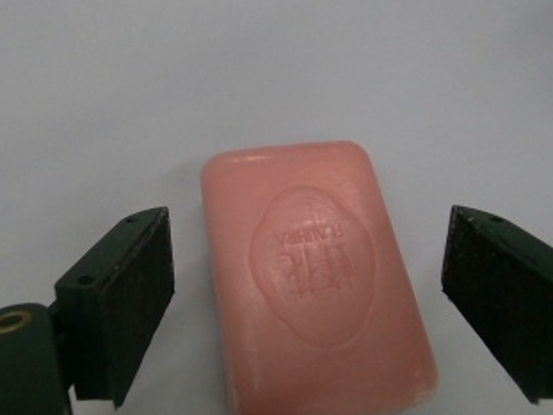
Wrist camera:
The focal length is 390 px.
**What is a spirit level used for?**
It is used to check whether a surface is level or upright.

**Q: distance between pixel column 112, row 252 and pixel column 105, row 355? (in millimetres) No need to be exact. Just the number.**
19

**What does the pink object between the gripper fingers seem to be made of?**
It seems to be made of soap.

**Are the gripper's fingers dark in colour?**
Yes, they're dark.

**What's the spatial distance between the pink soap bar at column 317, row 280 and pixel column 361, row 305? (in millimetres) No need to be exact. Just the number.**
13

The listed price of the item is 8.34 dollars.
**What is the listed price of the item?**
The listed price is 8.34 dollars.

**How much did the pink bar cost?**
Can't tell from the photo.

